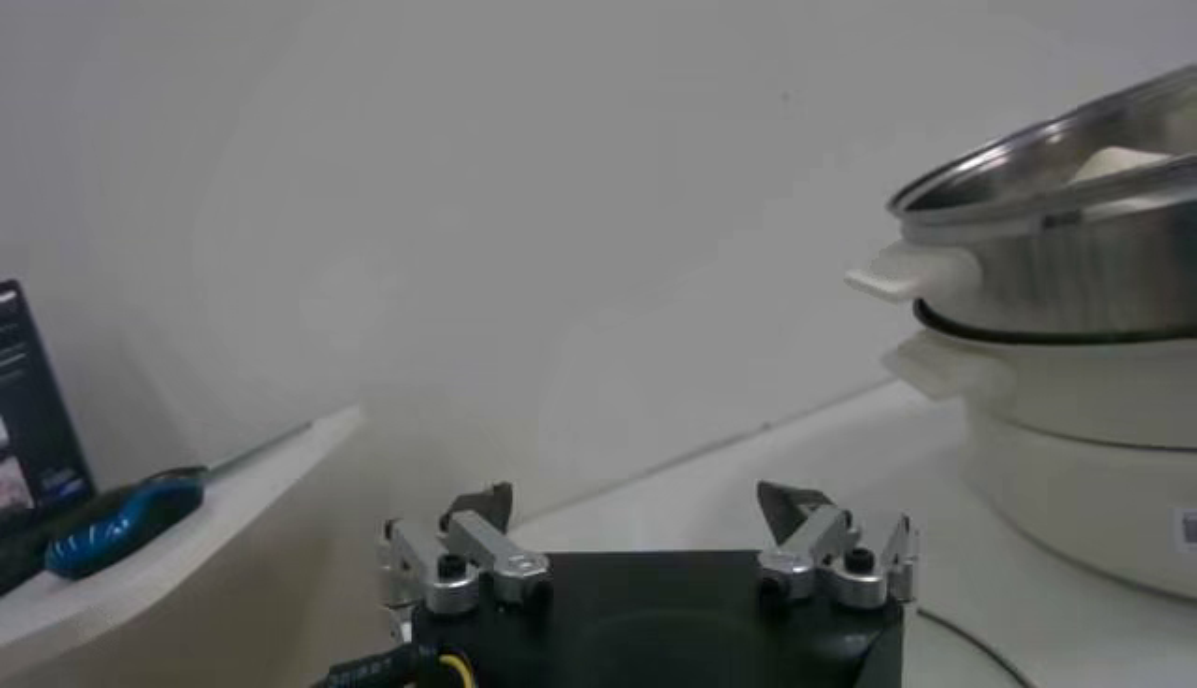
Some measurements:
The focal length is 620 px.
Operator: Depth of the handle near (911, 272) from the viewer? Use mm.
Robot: I'd say 321 millimetres.
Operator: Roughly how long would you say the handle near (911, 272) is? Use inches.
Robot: around 2.9 inches
